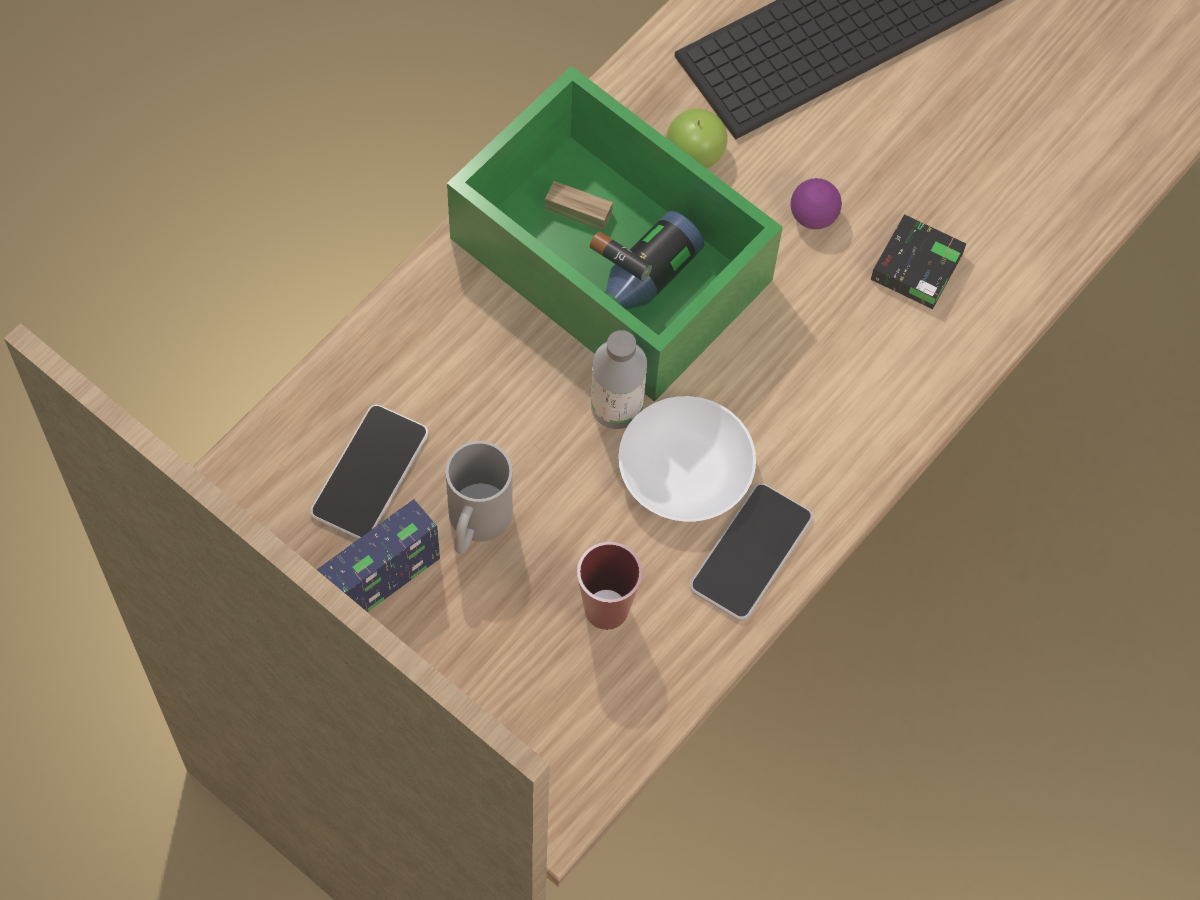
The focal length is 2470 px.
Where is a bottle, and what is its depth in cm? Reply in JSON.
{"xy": [618, 381], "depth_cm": 255.5}
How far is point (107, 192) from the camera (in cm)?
365.2
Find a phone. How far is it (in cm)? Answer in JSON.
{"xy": [369, 472], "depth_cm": 261.5}
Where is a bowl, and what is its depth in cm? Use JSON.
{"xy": [687, 458], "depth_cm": 263.7}
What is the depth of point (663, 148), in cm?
266.0
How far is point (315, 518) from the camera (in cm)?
259.4
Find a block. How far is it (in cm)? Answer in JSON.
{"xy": [578, 205], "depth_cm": 273.6}
